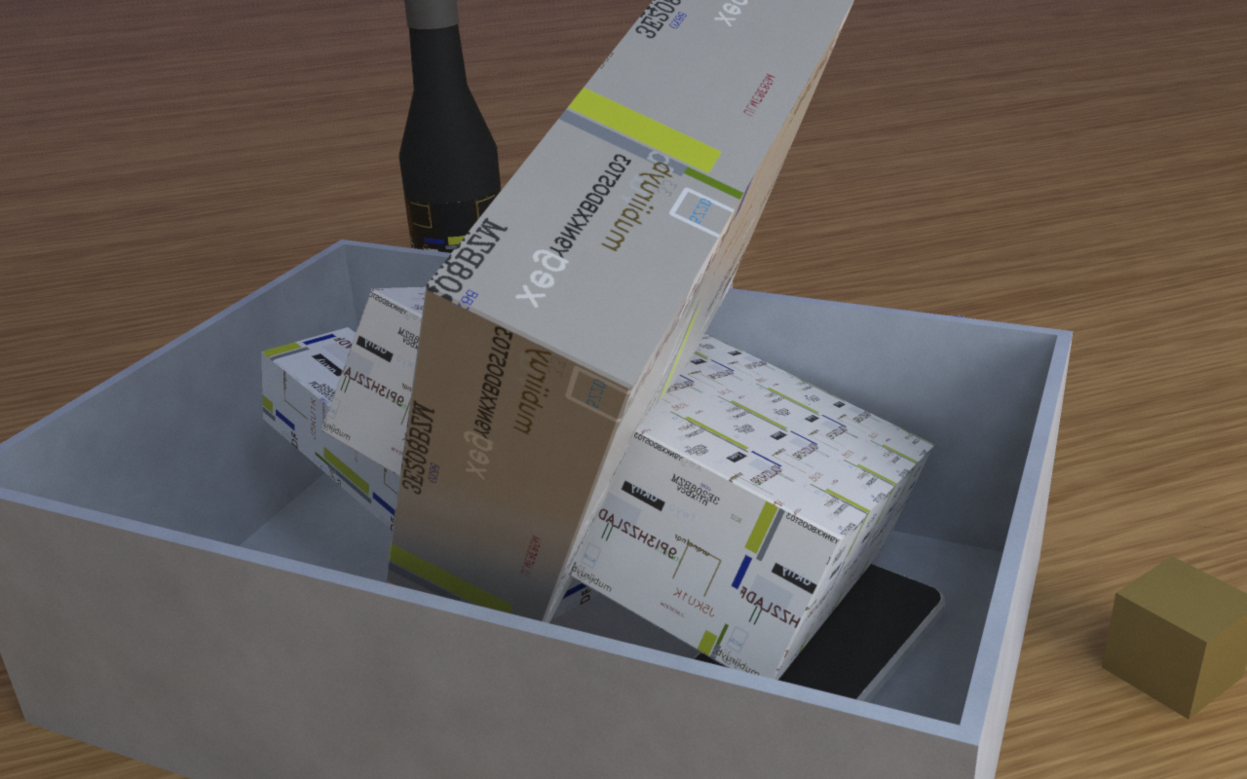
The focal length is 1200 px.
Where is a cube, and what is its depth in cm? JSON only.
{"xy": [1178, 636], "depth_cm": 46.7}
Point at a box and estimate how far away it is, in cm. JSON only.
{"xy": [592, 292], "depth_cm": 30.8}
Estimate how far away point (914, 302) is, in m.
0.837
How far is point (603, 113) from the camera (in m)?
0.352
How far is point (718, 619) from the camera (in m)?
0.378
